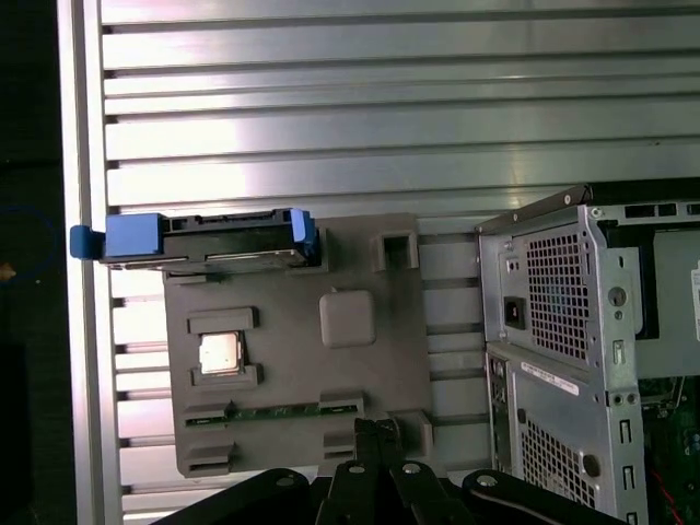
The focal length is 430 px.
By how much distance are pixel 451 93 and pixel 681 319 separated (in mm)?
255

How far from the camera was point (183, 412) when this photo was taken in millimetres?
340

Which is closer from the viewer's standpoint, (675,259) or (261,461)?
(675,259)

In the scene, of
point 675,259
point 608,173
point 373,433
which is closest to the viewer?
point 373,433

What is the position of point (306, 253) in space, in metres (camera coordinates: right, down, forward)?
(-0.026, -0.008, 0.256)

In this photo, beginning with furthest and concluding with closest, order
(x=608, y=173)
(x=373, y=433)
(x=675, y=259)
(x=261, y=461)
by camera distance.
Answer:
(x=608, y=173) → (x=261, y=461) → (x=675, y=259) → (x=373, y=433)

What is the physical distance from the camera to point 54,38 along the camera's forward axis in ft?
3.72

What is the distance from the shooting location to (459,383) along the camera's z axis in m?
0.37

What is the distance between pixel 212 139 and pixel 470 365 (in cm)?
29.7

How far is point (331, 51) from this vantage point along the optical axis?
37.8 cm

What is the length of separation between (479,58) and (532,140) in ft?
0.28

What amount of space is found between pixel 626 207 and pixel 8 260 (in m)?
1.38

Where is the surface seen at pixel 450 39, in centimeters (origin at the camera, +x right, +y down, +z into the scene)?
(8.9, -20.2, 38.2)

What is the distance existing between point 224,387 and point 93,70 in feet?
0.97

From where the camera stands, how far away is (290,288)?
0.36 metres

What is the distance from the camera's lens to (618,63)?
389mm

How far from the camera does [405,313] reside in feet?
1.21

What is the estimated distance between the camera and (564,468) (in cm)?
24.9

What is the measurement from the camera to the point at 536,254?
11.81 inches

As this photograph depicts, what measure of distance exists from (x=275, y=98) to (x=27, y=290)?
1.10 m

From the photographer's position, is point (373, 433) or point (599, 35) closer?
point (373, 433)

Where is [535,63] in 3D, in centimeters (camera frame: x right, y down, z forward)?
(16.6, -18.3, 38.5)

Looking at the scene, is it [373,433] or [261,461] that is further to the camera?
[261,461]
